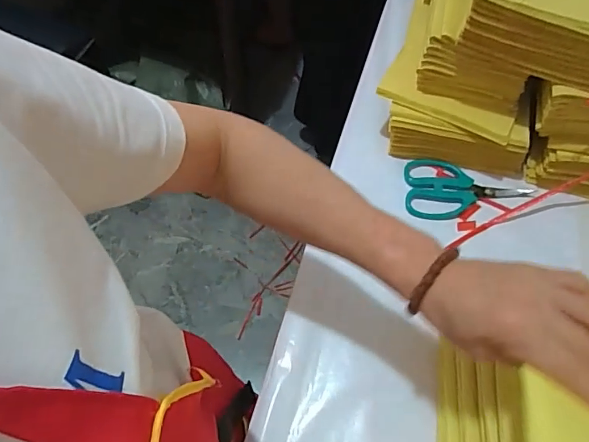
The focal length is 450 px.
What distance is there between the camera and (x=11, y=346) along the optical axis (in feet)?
0.55

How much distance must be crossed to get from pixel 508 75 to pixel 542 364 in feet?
1.13

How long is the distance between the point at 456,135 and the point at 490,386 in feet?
0.97

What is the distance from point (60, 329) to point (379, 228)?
218mm

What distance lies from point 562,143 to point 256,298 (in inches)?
41.85

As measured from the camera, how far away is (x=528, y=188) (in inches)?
22.05

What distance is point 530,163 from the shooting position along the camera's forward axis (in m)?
0.57

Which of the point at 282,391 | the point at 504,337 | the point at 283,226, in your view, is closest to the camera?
the point at 504,337

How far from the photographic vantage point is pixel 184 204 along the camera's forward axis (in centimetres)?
159.5

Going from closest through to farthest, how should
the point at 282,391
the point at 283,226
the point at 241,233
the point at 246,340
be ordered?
the point at 283,226
the point at 282,391
the point at 246,340
the point at 241,233

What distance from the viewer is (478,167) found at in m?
0.58

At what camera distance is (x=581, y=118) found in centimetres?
48.2

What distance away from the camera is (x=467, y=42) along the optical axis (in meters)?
0.48

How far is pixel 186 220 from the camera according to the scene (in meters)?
1.58

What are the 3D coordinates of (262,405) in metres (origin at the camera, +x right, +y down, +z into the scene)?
(-0.031, 0.180, 0.442)

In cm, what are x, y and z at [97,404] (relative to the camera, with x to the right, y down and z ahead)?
(-7.8, 7.3, 17.9)

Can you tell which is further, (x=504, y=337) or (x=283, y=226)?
(x=283, y=226)

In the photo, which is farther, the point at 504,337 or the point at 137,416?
the point at 504,337

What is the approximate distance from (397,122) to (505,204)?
0.17 metres

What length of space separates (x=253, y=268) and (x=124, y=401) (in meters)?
1.34

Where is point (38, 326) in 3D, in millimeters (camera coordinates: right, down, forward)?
(-98, 41, 174)

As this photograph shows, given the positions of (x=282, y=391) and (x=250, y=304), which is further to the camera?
(x=250, y=304)

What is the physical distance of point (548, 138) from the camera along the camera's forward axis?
0.53m
